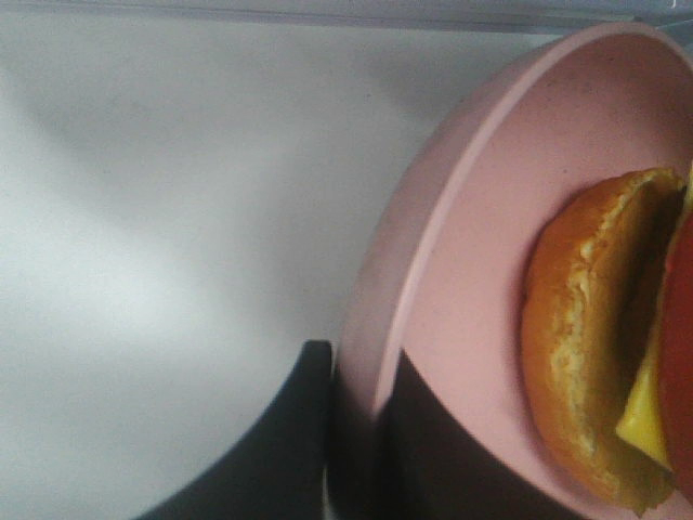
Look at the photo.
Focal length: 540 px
Give the depth of the surface at (342, 361) relative to the camera.
[a] 3.9 in
[b] 0.4 in
[c] 1.8 in
[d] 0.8 in

[a] 3.9 in

In the actual world, the surface at (342, 361) is how far from the surface at (482, 503)?
[a] 11.4 in
[b] 1.6 in
[c] 5.9 in
[d] 3.1 in

[b] 1.6 in

How far does the camera sit from the surface at (393, 254)?
[a] 3.8 in
[b] 6.5 in
[c] 2.3 in

[a] 3.8 in

Depth estimate for the surface at (491, 401), please.
[a] 1.9 in
[b] 5.9 in
[c] 3.4 in

[b] 5.9 in

